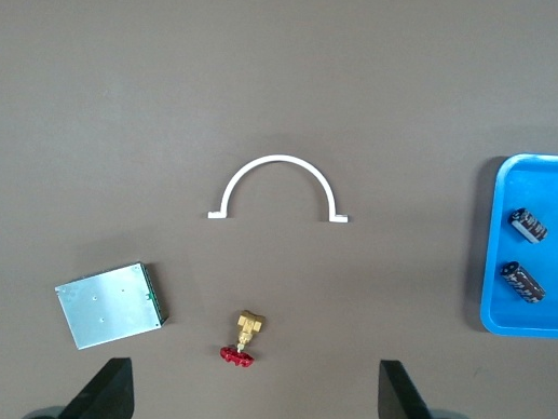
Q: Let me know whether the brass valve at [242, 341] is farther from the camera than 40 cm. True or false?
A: true
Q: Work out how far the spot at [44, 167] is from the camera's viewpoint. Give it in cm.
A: approx. 61.2 cm
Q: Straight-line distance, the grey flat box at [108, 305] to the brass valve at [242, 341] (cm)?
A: approx. 19.9 cm
